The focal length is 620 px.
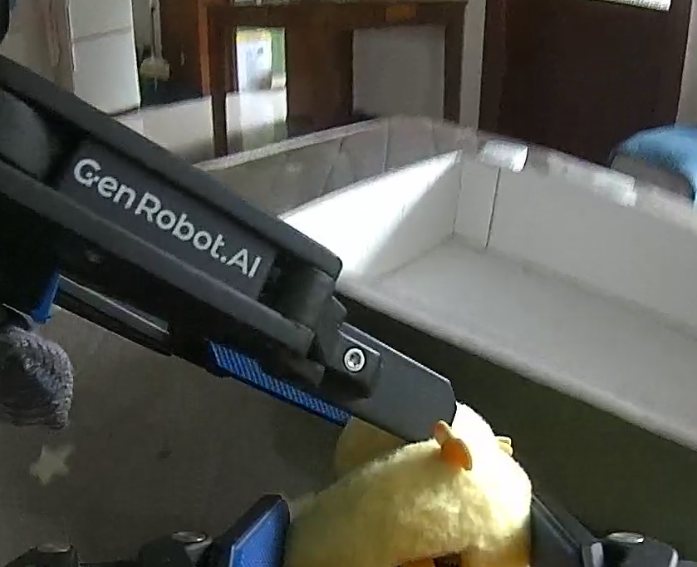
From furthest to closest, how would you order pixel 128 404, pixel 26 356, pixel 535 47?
pixel 535 47 → pixel 128 404 → pixel 26 356

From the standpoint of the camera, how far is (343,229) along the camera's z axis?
0.393 metres

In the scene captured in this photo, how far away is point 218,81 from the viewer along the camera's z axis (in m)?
2.696

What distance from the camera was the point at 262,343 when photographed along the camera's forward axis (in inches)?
4.68

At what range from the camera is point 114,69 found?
3864mm

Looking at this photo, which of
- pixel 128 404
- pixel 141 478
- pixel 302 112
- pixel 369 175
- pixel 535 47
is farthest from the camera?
pixel 302 112

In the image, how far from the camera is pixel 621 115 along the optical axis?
2.166 m

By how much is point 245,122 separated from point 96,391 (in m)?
3.407

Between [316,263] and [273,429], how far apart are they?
19.8 cm

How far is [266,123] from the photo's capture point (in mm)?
3539

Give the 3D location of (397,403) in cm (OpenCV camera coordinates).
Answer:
(1.3, 3.1, 15.7)

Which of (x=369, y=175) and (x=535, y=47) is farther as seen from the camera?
(x=535, y=47)

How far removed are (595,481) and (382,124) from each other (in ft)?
2.184

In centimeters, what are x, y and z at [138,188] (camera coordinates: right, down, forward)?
(-3.6, -1.7, 10.2)

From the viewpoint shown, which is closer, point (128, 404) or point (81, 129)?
point (81, 129)

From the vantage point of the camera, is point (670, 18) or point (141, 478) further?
point (670, 18)

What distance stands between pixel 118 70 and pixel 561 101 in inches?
116.80

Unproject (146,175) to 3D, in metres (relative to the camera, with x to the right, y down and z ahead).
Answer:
(-0.035, -0.019, 0.102)

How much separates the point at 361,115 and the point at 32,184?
319.7 centimetres

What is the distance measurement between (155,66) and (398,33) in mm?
2183

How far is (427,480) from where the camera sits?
0.122 meters

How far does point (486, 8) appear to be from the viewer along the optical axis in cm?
232.8

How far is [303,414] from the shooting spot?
30.8cm
